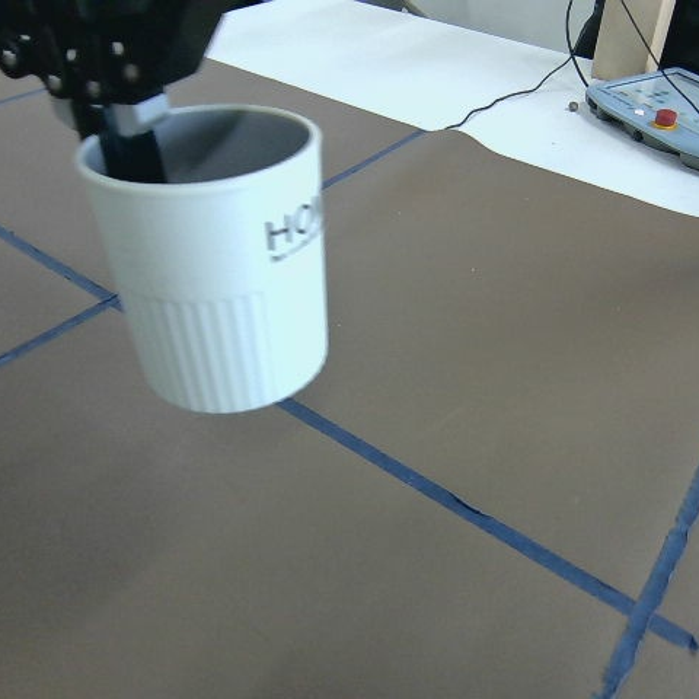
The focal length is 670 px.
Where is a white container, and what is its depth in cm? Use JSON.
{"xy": [216, 251], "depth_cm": 24.1}
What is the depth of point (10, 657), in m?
0.293
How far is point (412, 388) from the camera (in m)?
0.434
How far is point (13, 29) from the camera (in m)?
0.234
